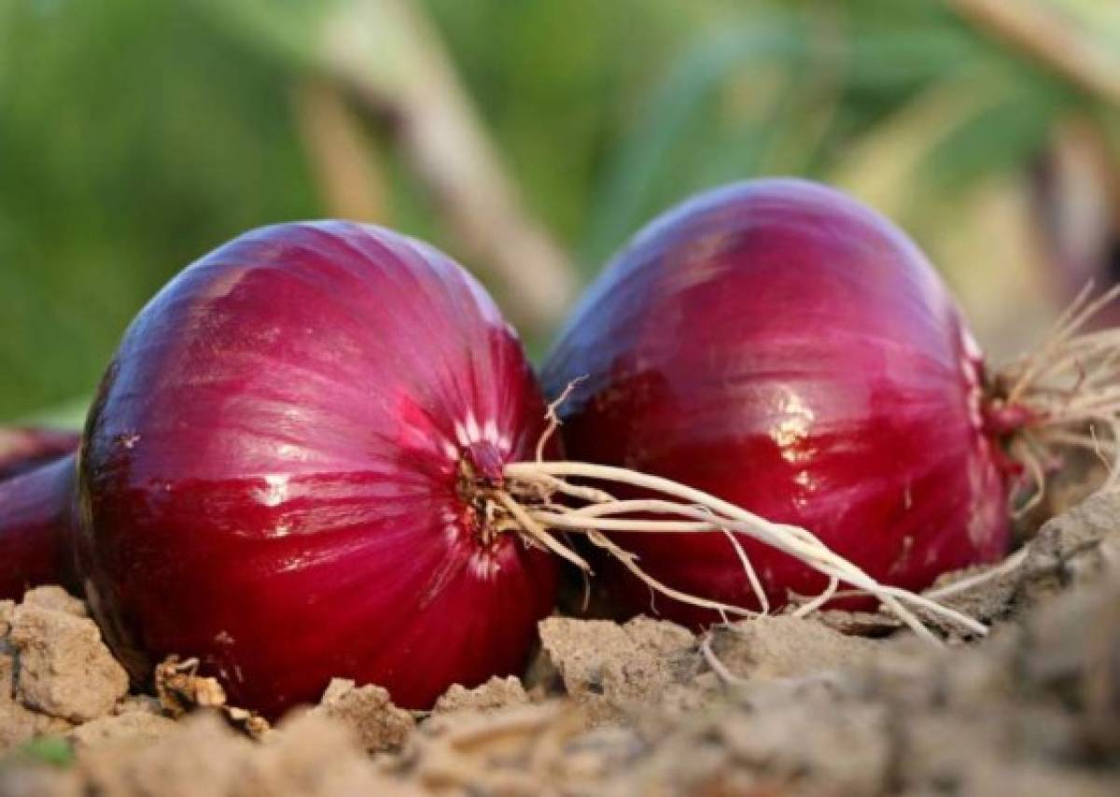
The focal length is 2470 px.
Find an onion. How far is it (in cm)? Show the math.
Location: (806, 398)
Edges: (551, 354), (1085, 443)
Size in pixels = √((1085 − 551)² + (443 − 354)²) = 541 px
True size ≈ 8.5 cm
Depth = focal length × true size / size in pixels = 2470 × 8.5 / 541 = 38.8 cm
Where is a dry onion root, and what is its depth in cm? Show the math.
Location: (674, 515)
Edges: (464, 475), (984, 627)
Size in pixels = √((984 − 464)² + (627 − 475)²) = 542 px
True size ≈ 8.0 cm
Depth = focal length × true size / size in pixels = 2470 × 8.0 / 542 = 36.5 cm
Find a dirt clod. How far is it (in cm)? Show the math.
Location: (63, 665)
Edges: (13, 612), (107, 710)
Size in pixels = √((107 − 13)² + (710 − 612)²) = 136 px
True size ≈ 2.0 cm
Depth = focal length × true size / size in pixels = 2470 × 2.0 / 136 = 36.3 cm
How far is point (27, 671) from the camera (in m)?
0.36
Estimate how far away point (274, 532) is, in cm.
34.5
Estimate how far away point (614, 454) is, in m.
0.39
